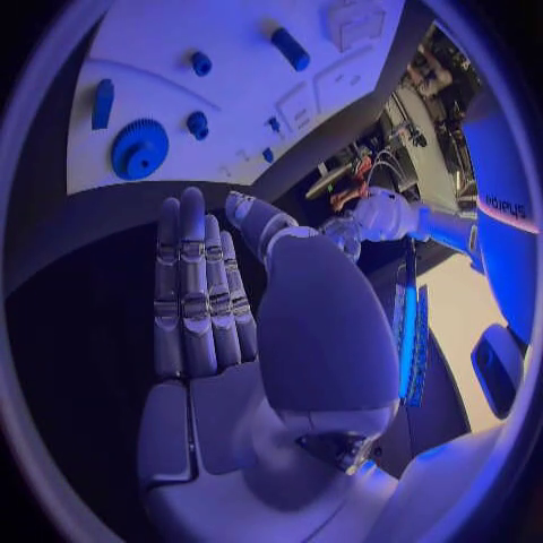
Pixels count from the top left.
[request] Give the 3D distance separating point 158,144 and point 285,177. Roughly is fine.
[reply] 49 cm
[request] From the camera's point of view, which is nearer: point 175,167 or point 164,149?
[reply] Point 164,149
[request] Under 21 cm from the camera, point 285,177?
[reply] No
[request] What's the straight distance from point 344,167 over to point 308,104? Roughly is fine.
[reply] 144 cm
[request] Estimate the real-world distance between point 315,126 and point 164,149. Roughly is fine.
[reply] 31 cm
